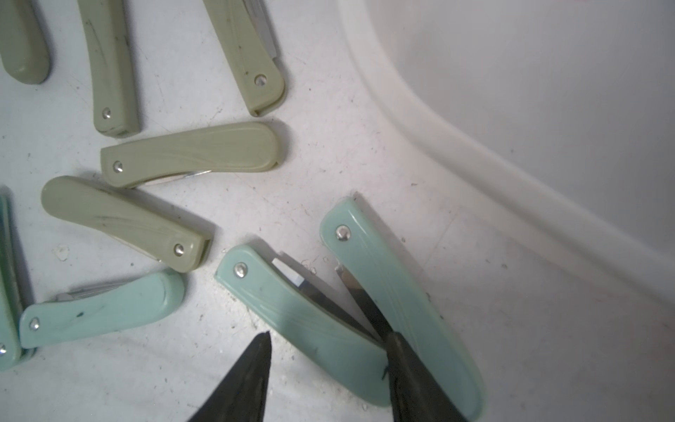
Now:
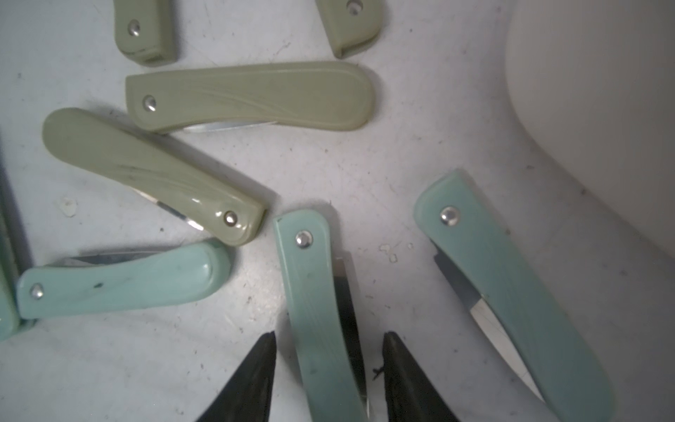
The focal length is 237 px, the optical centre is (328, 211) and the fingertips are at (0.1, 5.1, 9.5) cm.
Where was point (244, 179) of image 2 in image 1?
[193, 217]
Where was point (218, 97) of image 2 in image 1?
[167, 157]
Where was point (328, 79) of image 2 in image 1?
[244, 135]
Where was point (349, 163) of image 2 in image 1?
[272, 196]
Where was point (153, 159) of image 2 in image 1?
[120, 209]
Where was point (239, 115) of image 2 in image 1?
[182, 168]
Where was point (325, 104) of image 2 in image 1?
[244, 154]
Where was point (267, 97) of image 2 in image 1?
[201, 153]
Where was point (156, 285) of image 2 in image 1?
[125, 310]
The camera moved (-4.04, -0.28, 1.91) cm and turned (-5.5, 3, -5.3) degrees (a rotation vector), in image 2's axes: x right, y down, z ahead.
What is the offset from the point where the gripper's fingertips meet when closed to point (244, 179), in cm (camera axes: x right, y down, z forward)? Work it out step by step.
In image 1: (193, 217)
Lens distortion: small
With the camera's turn undone = (193, 217) rotated by (5.5, -3, 5.3) degrees = (176, 181)
Shift in x = 176 - 244 = -68 px
Pixels from centre = 176 - 328 = -152 px
Depth = (focal length * move right - pixels from centre * move ahead) / shift = (237 * (-4.04) - (-152) * 1.91) / (-68) = (-957.48 - (-290.32)) / (-68) = -667.16 / (-68) = 9.8 cm
Right of the camera = (x - centre x) * depth / focal length = (244 - 328) * 9.8 / 237 = -3.5 cm
Down from the camera = (y - centre y) * depth / focal length = (179 - 211) * 9.8 / 237 = -1.3 cm
From the fingertips = (right, down, depth) - fingertips = (-3.5, -1.3, 9.8) - (0.1, 5.1, 9.5) = (-3.6, -6.4, 0.3) cm
Would the fingertips close on that exact spot? no
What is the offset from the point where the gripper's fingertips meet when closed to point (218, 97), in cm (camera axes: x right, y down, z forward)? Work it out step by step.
In image 1: (167, 157)
Lens distortion: small
With the camera's turn undone = (167, 157) rotated by (5.5, -3, 5.3) degrees = (150, 113)
Shift in x = 150 - 218 = -68 px
Pixels from centre = 150 - 328 = -178 px
Depth = (focal length * move right - pixels from centre * move ahead) / shift = (237 * (-4.04) - (-178) * 1.91) / (-68) = (-957.48 - (-339.98)) / (-68) = -617.5 / (-68) = 9.1 cm
Right of the camera ~ -4.2 cm
Down from the camera ~ -4.1 cm
From the fingertips = (right, down, depth) - fingertips = (-4.2, -4.1, 9.1) - (0.1, 5.1, 9.5) = (-4.3, -9.2, -0.4) cm
Would the fingertips close on that exact spot? no
